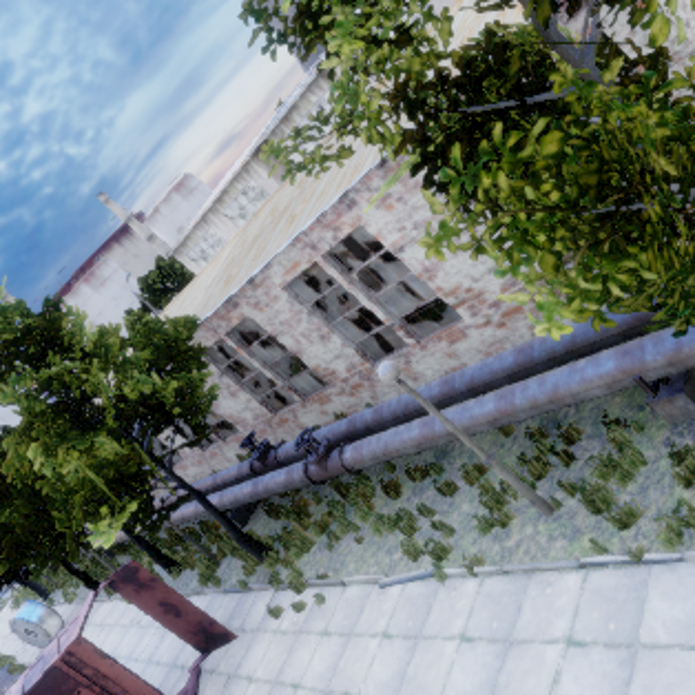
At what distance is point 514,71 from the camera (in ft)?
20.9

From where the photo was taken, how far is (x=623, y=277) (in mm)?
4414

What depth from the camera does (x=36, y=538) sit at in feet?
76.2

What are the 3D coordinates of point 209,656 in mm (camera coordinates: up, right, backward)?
(-7216, -3296, -17293)

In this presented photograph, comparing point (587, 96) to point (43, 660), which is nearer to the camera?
point (587, 96)

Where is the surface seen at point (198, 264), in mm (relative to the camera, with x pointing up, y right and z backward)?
(7305, -12830, -59912)

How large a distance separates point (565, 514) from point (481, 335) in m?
5.73

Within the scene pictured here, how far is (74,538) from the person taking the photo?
22.5 meters

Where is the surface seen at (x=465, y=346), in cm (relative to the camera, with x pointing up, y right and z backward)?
(9, 265, -1609)

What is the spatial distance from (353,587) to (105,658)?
5.43 meters

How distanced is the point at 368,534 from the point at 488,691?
5732mm

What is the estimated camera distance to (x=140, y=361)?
53.4ft

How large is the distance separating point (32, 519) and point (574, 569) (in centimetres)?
1727

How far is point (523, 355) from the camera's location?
473 inches

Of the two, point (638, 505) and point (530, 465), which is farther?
point (530, 465)

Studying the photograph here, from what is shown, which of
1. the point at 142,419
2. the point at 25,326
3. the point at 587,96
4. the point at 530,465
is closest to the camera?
the point at 587,96

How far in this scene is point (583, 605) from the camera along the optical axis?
915 centimetres

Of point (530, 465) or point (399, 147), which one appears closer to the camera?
point (399, 147)

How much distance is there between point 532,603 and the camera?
9.89 metres

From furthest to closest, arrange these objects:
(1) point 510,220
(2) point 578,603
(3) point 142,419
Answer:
(3) point 142,419, (2) point 578,603, (1) point 510,220

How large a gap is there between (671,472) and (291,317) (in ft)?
35.8

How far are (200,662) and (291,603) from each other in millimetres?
3153

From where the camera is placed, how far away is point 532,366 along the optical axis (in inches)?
471
